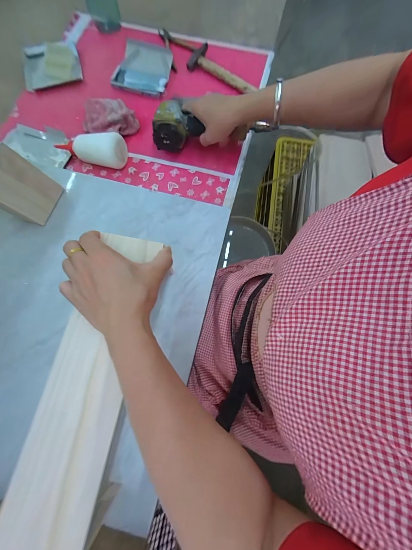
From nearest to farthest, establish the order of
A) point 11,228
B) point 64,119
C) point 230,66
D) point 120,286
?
point 120,286 < point 11,228 < point 64,119 < point 230,66

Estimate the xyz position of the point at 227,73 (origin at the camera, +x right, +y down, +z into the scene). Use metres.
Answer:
(0.053, -0.491, 0.543)

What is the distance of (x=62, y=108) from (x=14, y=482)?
0.698m

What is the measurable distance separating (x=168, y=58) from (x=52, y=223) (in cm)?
49.4

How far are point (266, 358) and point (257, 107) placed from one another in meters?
0.393

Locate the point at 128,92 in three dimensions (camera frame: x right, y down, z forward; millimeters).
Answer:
(-194, -457, 556)

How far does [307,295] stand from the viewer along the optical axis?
0.596ft

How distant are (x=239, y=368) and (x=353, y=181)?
58.5 cm

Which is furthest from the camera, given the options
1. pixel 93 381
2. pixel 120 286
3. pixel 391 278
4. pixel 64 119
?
pixel 64 119

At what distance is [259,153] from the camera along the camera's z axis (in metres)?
1.593

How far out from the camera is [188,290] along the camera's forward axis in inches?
16.00

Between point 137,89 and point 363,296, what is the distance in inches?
26.40

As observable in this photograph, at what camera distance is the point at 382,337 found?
145 mm

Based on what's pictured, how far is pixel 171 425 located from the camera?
0.183 meters

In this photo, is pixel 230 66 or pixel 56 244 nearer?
pixel 56 244

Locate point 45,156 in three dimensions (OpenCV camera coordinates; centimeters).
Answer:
(-35.7, -26.3, 49.6)

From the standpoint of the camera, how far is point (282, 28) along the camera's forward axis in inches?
36.75

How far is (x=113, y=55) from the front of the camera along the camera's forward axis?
59.3cm

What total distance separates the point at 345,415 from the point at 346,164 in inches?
25.27

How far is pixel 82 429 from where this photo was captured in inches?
10.22

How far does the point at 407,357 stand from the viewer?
0.129 meters

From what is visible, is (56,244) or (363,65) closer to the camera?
(363,65)

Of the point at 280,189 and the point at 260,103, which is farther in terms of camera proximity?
the point at 280,189
